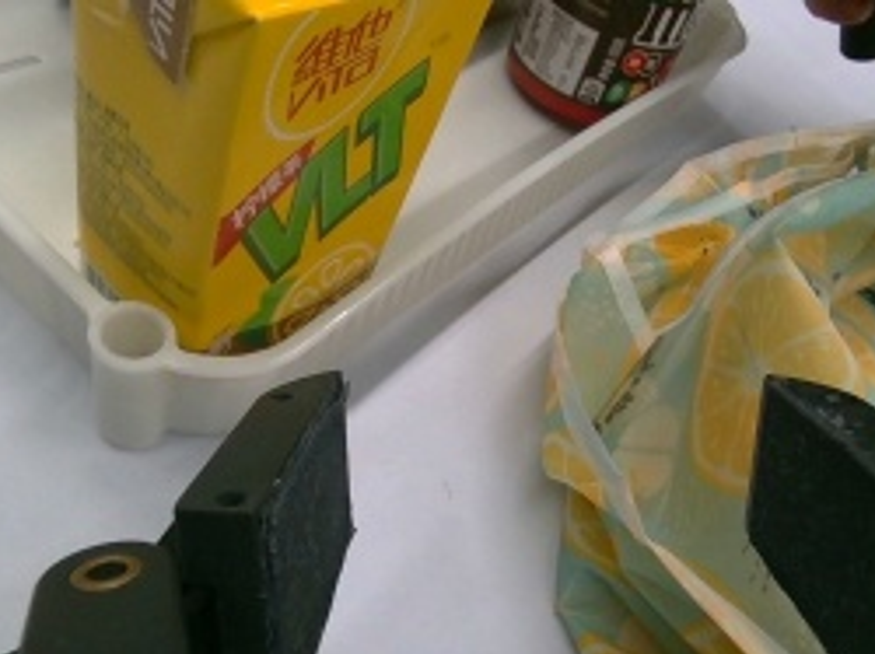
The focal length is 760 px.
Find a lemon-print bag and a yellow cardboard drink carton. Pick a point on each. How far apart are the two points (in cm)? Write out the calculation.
Lemon-print bag: at (859, 264), depth ≈ 28.7 cm
Yellow cardboard drink carton: at (260, 103), depth ≈ 12.1 cm
Offset across the image ≈ 18.1 cm
Depth offset = 28.7 - 12.1 = 16.6 cm
Straight-line distance = √(offset across the image² + depth offset²) = √(18.1² + 16.6²) = 24.6 cm
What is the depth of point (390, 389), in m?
0.216
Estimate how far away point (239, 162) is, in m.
0.129
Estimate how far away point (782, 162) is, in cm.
30.9
